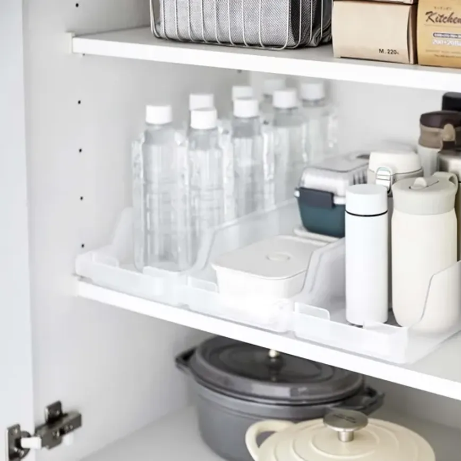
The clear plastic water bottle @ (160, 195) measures 0.2 ft across.
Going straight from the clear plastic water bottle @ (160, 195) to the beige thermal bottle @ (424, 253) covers 1.4 ft.
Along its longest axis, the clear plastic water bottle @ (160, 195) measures 0.7 ft.
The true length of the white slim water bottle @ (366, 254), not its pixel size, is 0.5 ft.
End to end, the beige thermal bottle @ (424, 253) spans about 0.6 ft.
